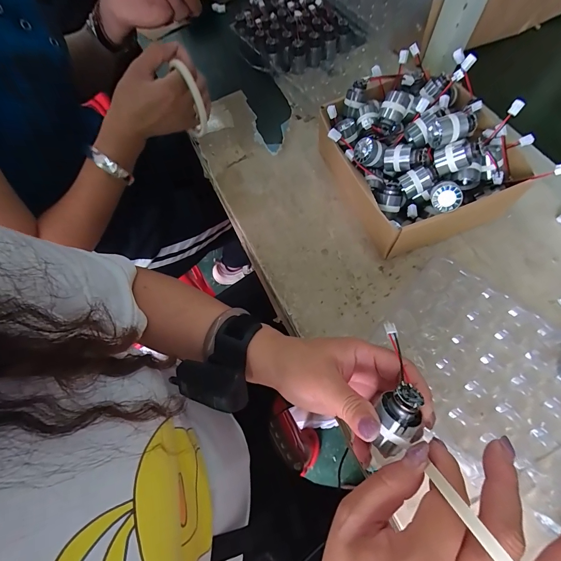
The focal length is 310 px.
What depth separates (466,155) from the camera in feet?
1.04

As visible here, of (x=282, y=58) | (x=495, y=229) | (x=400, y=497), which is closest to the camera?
(x=400, y=497)

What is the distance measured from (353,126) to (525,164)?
212mm

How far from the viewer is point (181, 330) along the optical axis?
31.5 centimetres

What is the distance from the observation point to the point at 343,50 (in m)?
0.55

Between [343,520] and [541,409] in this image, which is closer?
[343,520]

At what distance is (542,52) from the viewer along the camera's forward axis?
63.2 centimetres

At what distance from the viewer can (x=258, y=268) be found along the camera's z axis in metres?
0.41

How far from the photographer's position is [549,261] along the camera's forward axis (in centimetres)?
38.8

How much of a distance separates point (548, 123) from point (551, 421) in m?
0.82

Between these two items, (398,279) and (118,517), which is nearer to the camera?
(118,517)

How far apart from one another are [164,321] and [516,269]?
423mm

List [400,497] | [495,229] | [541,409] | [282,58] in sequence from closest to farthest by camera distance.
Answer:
1. [400,497]
2. [541,409]
3. [495,229]
4. [282,58]

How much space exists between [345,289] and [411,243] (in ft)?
0.32

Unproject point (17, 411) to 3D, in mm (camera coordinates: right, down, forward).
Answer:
(-136, 68, 160)

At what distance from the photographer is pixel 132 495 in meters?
0.20

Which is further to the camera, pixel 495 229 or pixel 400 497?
pixel 495 229

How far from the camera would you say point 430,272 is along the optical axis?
377mm

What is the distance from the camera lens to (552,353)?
0.34 metres

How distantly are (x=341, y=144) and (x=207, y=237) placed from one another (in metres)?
0.37

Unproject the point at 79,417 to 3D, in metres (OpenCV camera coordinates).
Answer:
(-0.120, 0.082, 0.185)

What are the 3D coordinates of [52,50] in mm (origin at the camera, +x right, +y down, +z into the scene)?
(-289, -291, 394)

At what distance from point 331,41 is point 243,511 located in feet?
2.32
